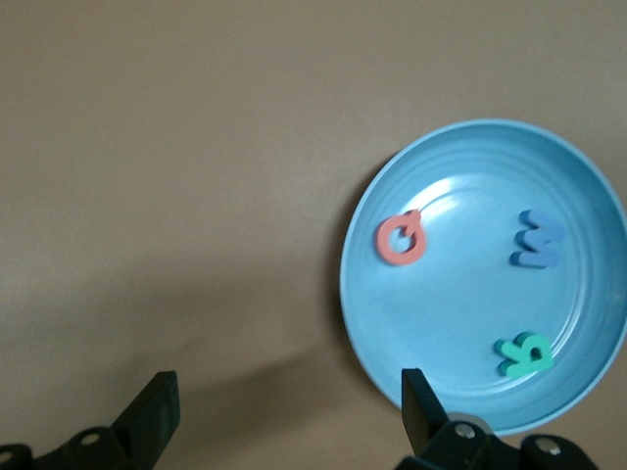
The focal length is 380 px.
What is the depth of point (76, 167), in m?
0.23
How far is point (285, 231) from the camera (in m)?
0.24
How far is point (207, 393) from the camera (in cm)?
23.7
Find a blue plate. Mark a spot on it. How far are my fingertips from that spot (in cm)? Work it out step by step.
Where the fingertips would meet: at (290, 374), depth ≈ 16.4 cm
Blue plate: at (471, 304), depth ≈ 25.4 cm
Ahead = object depth - fingertip depth = 25.4 - 16.4 = 9.0 cm
Right of the fingertips ≈ 11.6 cm
Down from the fingertips ≈ -1.4 cm
Total distance = √(ahead² + right² + down²) = √(9.0² + 11.6² + (-1.4)²) = 14.7 cm
